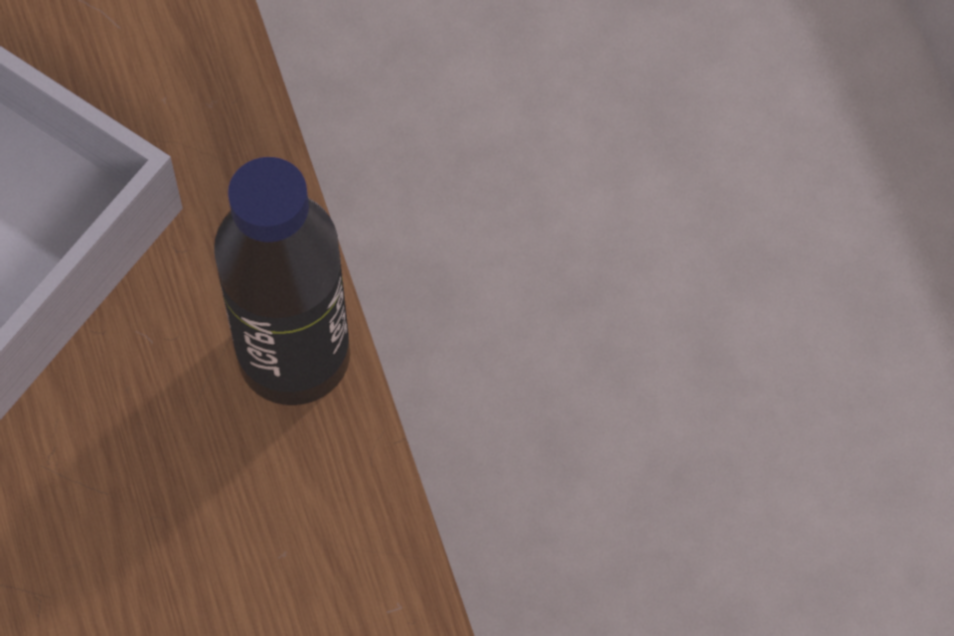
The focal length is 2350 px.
How far is the bottle at (282, 284) from where the picture was taken in m? Answer in a sentence.
The bottle at (282, 284) sits 0.92 m from the camera.
What's the distance from my viewpoint to the spot at (367, 275) in m? Answer in a sentence.
The camera is separated from the spot at (367, 275) by 2.02 m.
Straight-line distance, the spot at (337, 383) to the bottle at (282, 284) in m? Answer in a sentence.
The straight-line distance between the spot at (337, 383) and the bottle at (282, 284) is 0.11 m.
Which object lies further away from the lens, the spot at (3, 358) or the spot at (395, 372)? Answer in a sentence.
Between the spot at (395, 372) and the spot at (3, 358), the one that lies farther from the camera is the spot at (395, 372).
